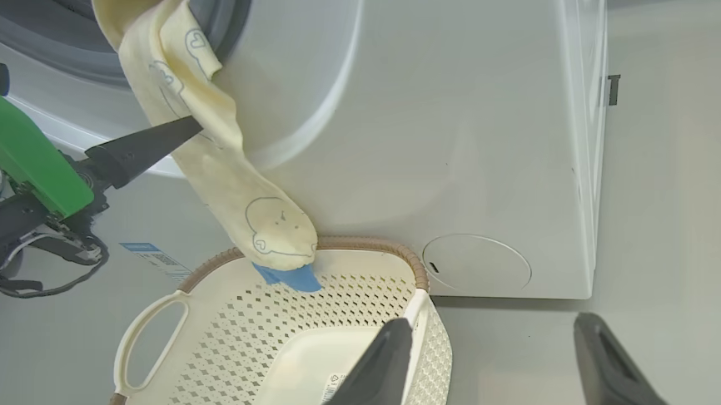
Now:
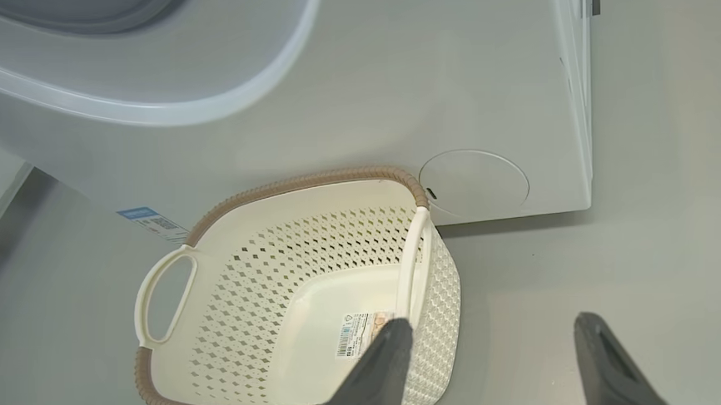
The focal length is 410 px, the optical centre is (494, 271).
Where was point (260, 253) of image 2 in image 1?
[254, 303]
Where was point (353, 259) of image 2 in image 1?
[348, 318]
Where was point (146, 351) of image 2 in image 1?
[121, 398]
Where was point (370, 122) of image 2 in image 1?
[380, 199]
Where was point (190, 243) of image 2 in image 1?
[185, 289]
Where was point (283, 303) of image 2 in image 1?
[271, 353]
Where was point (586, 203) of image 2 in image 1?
[587, 293]
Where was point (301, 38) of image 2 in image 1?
[323, 121]
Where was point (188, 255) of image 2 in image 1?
[181, 301]
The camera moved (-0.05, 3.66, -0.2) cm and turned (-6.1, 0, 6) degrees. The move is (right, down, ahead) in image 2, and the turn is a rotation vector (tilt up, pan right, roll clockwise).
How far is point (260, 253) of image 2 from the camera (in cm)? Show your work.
Same point in image 1: (254, 303)
Lens distortion: small
Without the rotation = (254, 303) rotated by (6.1, 0, -6) degrees = (258, 284)
Disparity in y = 284 − 253 = 31 px
Pixels from centre = 284 − 271 = 13 px
Depth = (focal length × move down − pixels from centre × move ahead) / disparity = (410 × 3.66 − 13 × (-0.2)) / 31 = (1500.6 − (-2.6)) / 31 = 1503.2 / 31 = 48.5 cm
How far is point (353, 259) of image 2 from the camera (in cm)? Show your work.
Same point in image 1: (348, 318)
Lens distortion: small
Without the rotation = (348, 318) rotated by (6.1, 0, -6) degrees = (353, 289)
Disparity in y = 289 − 259 = 30 px
Pixels from centre = 289 − 271 = 18 px
Depth = (focal length × move down − pixels from centre × move ahead) / disparity = (410 × 3.66 − 18 × (-0.2)) / 30 = (1500.6 − (-3.6)) / 30 = 1504.2 / 30 = 50.1 cm
